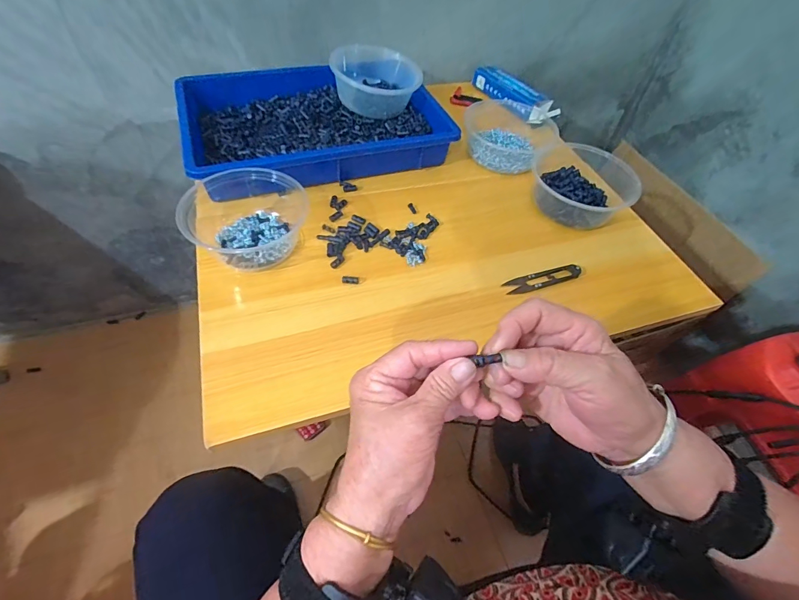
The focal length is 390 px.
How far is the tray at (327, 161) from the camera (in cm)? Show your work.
Edge pixels: (181, 152), (460, 128)
Physical size ~ 42.2 cm
Apparent size = sqrt((460 - 181)**2 + (152 - 128)**2) = 280 px
Depth = focal length * physical size / apparent size = 390 * 42.2 / 280 = 58.8 cm
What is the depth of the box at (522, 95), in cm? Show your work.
Edge pixels: (475, 70), (553, 118)
Physical size ~ 16.9 cm
Apparent size = sqrt((553 - 475)**2 + (118 - 70)**2) = 92 px
Depth = focal length * physical size / apparent size = 390 * 16.9 / 92 = 71.6 cm
